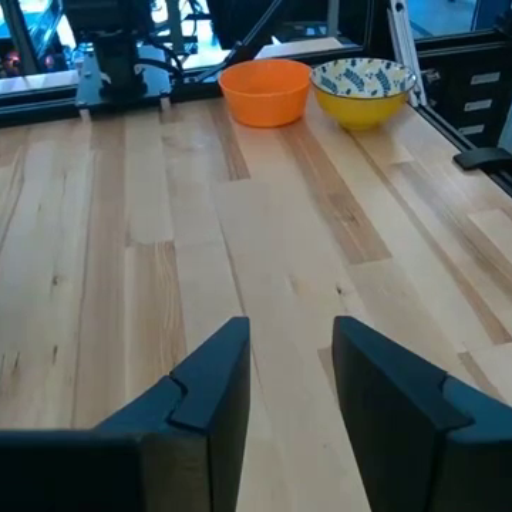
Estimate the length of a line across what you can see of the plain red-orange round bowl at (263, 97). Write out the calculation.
Actual size ≈ 10.1 cm
Edges: (224, 93), (307, 93)
Size in the image = 307 − 224 = 83 px
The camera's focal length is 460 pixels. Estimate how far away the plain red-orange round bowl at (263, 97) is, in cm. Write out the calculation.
Distance = focal length × actual size / size in the image = 460 × 10.1 / 83 = 56.0 cm
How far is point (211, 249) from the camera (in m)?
0.403
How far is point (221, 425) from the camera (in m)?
0.066
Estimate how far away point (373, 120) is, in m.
0.533
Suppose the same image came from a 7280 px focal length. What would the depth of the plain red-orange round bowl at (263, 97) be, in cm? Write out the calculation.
Distance = focal length × actual size / size in the image = 7280 × 10.1 / 83 = 885.9 cm
